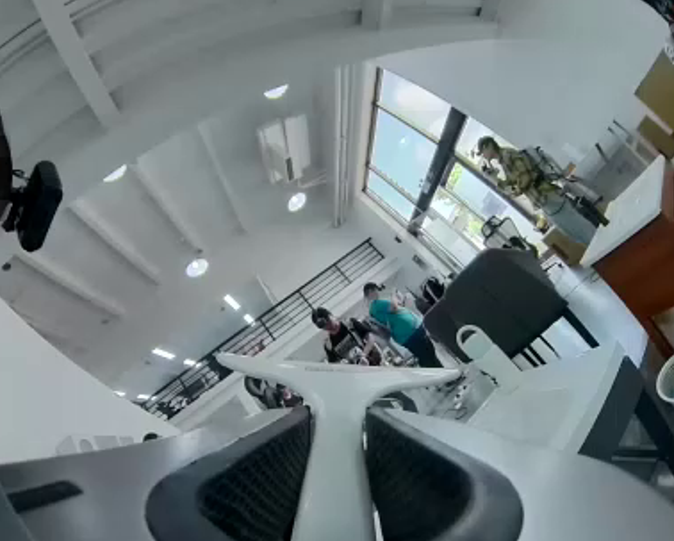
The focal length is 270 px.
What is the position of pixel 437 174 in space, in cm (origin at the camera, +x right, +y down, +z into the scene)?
(184.9, -178.7, 466.4)

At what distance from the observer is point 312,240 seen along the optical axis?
728.8 cm

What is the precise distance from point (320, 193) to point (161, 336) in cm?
564.1

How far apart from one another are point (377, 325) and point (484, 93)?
3302 millimetres

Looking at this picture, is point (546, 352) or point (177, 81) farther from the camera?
point (546, 352)

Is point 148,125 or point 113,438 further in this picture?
point 113,438

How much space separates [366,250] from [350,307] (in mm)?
1680

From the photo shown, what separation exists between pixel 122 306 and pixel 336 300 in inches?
217.98

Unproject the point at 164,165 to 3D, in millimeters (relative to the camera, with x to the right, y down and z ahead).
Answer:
(-3227, -1992, 4425)

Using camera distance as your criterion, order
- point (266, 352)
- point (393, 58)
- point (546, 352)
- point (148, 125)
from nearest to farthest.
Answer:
point (148, 125), point (546, 352), point (393, 58), point (266, 352)

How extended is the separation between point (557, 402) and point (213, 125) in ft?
18.373

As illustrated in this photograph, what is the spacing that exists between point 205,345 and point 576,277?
7578 mm

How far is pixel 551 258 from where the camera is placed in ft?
10.658

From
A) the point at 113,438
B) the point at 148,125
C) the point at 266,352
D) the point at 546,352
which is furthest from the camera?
the point at 266,352

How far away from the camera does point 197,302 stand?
644.4 cm

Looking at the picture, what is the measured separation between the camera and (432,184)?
16.106ft

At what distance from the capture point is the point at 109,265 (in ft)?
16.273

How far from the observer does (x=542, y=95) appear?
2.301 m

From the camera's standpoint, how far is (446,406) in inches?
92.40

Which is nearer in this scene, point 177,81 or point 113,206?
point 177,81

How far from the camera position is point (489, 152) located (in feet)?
7.444

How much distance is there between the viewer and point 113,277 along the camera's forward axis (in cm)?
521.3

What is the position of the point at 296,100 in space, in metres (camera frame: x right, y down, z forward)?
(-0.809, -3.404, 4.912)
